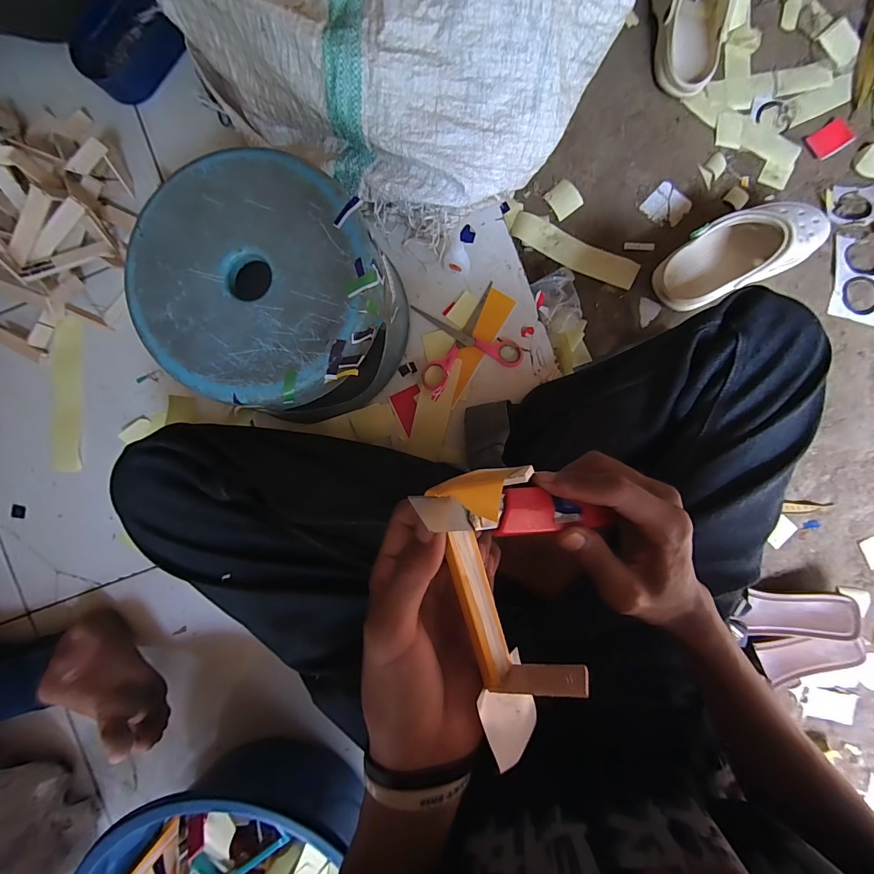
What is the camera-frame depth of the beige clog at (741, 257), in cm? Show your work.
Edges: (652, 290), (824, 212)
True size across the line of sight: about 26.4 cm
Size in pixels = sqrt((824 - 652)^2 + (290 - 212)^2) = 189 px
Focal length: about 390 px
Depth = focal length * true size / size in pixels = 390 * 26.4 / 189 = 54.5 cm
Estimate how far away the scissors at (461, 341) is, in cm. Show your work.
Edges: (421, 375), (523, 349)
True size across the line of sight: about 13.3 cm
Size in pixels = sqrt((523 - 421)^2 + (375 - 349)^2) = 105 px
Depth = focal length * true size / size in pixels = 390 * 13.3 / 105 = 49.4 cm
